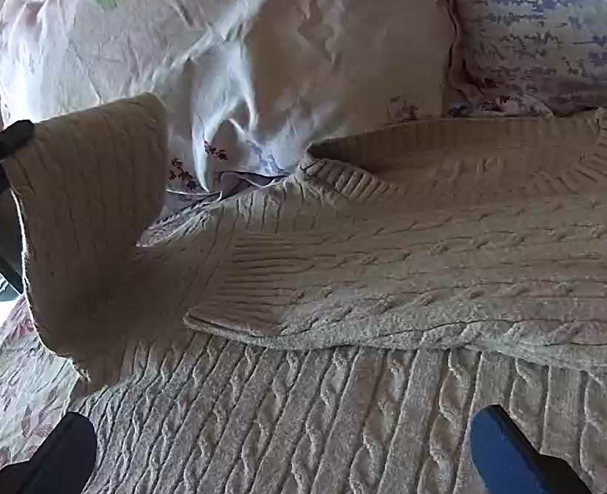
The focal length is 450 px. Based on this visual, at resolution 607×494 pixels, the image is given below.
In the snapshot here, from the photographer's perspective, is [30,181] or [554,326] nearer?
[554,326]

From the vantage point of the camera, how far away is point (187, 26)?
0.272 m

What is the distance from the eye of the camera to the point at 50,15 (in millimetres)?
307

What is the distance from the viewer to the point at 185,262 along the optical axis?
33.1 cm

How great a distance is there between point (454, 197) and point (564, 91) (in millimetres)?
105

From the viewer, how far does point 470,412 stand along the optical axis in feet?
0.490

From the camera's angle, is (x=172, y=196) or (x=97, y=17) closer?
(x=97, y=17)

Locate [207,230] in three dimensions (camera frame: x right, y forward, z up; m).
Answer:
(-0.075, 0.347, 0.014)

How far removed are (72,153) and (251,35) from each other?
12.7 centimetres

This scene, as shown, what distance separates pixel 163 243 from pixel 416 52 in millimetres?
248

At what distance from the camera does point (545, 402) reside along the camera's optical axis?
13.8 cm

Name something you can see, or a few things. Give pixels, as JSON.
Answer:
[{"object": "sleeve", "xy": [91, 218]}]

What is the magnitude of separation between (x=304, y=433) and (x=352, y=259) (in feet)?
0.337

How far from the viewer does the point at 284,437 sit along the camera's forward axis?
17.7cm

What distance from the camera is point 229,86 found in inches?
11.39

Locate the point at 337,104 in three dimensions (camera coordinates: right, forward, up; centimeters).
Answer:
(2.2, 27.2, 8.9)

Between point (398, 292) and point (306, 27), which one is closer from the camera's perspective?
point (398, 292)

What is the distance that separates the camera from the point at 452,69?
0.892 feet
